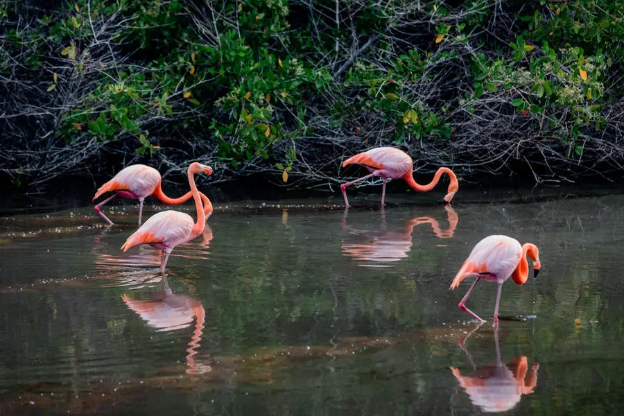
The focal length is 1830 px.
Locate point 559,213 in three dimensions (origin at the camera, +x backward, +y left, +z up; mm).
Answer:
(-20344, -2750, -58)

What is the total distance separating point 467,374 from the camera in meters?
9.24

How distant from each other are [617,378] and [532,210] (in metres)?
11.8

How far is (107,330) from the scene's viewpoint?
425 inches

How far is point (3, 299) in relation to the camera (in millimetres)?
12289

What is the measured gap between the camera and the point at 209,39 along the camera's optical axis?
24.9 metres

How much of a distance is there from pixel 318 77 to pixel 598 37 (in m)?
3.82

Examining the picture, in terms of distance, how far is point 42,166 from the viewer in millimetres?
24766

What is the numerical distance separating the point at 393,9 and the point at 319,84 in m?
1.70

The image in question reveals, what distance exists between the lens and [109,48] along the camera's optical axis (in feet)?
76.9

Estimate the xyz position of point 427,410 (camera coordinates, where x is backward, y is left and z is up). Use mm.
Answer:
(-8258, -520, -913)

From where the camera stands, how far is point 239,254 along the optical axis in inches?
619

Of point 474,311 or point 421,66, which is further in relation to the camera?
point 421,66

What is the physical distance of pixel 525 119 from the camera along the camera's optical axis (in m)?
26.1

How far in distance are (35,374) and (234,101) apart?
1424 cm

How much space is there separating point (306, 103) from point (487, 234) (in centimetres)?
878

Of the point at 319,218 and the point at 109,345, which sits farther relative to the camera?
the point at 319,218

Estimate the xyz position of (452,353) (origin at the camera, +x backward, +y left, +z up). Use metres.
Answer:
(-9.91, -0.76, -0.79)

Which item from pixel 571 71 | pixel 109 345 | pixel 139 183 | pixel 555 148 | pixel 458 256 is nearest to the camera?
pixel 109 345

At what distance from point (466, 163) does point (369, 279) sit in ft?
37.9

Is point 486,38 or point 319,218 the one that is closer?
point 319,218

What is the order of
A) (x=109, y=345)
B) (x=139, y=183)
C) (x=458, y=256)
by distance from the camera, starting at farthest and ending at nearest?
(x=139, y=183), (x=458, y=256), (x=109, y=345)

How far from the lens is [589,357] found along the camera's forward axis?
31.9 ft
